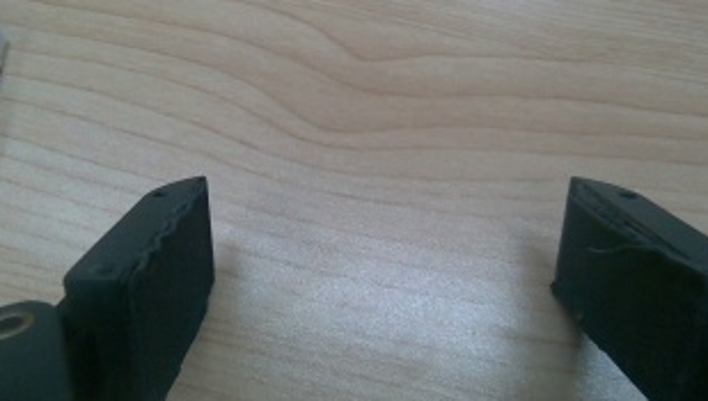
> Depth reading at pixel (392, 198)?
11.5 centimetres.
> At what distance from the camera does pixel (347, 319) appear?
10.2 centimetres.
> Let me know the depth of pixel (278, 280).
10.6 centimetres.
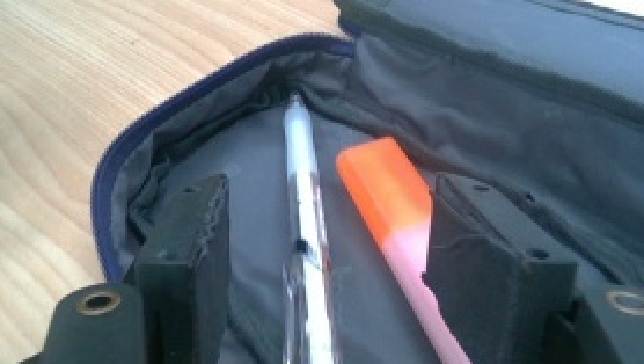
> Depth reading at the open grey pencil case near (543, 59)?
17.9 centimetres.
> At what distance from the camera does pixel (527, 135) appear?
18.3 centimetres.
> Let me know the depth of pixel (413, 98).
20.6 centimetres.
